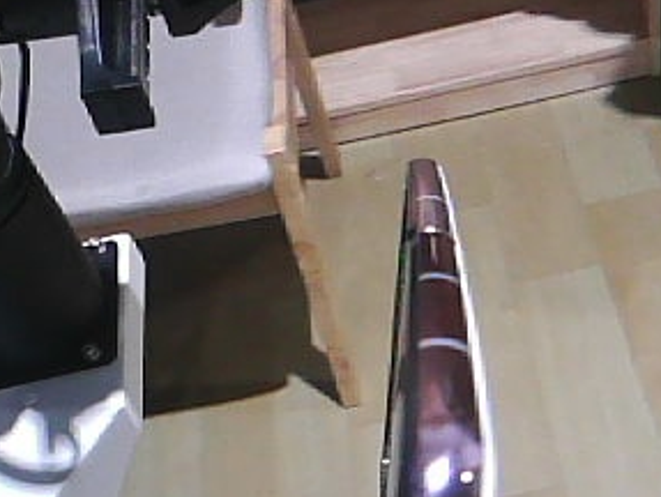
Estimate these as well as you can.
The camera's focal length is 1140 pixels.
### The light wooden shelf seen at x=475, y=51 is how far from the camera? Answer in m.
roughly 1.83 meters

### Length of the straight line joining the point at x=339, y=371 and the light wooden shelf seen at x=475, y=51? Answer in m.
roughly 0.65 meters

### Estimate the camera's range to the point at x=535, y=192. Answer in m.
roughly 1.68 meters

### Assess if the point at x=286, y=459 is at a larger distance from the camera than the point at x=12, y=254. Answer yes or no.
yes

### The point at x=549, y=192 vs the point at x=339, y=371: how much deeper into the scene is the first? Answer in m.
roughly 0.22 meters

